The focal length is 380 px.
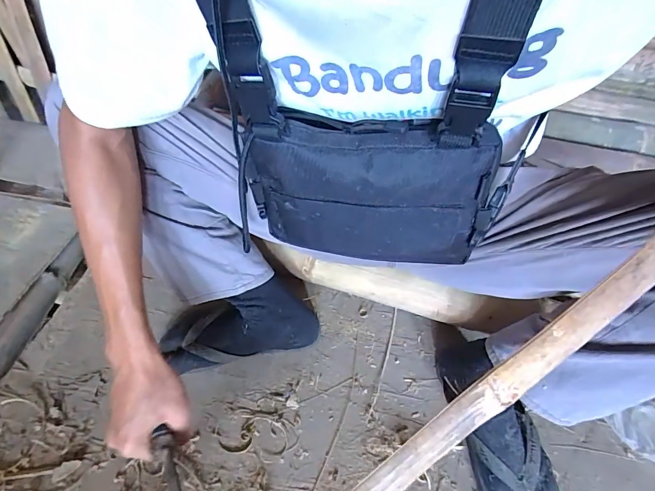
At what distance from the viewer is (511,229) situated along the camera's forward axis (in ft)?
1.42

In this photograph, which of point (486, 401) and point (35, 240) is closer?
point (486, 401)

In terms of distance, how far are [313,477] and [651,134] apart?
96.0cm

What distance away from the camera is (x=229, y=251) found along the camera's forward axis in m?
0.52

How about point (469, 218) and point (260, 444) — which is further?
point (260, 444)

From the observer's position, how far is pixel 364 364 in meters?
0.60

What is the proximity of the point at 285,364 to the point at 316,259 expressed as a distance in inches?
6.76

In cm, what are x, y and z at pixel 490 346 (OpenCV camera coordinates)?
(21.1, 13.1, 49.3)

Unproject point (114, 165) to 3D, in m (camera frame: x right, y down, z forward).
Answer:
(-0.212, -0.080, 0.380)

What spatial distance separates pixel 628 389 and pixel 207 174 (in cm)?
53.0

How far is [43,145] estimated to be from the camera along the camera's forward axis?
904mm

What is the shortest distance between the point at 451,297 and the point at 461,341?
3.94 inches

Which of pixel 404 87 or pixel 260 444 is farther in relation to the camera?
pixel 260 444

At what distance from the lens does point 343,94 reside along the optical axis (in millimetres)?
310

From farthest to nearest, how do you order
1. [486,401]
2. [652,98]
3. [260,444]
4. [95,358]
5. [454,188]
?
[652,98] > [95,358] > [260,444] > [454,188] > [486,401]

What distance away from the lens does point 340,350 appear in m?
0.62

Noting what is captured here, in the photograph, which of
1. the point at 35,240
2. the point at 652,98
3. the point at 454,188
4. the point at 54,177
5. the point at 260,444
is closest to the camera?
the point at 454,188

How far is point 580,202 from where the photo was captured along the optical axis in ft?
1.31

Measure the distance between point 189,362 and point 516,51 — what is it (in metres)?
0.53

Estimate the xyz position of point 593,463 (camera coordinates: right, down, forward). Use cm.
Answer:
(36.5, 30.0, 52.4)

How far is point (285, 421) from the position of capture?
1.781 ft

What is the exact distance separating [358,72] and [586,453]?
59.8 centimetres

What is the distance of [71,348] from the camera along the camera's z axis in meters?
0.59
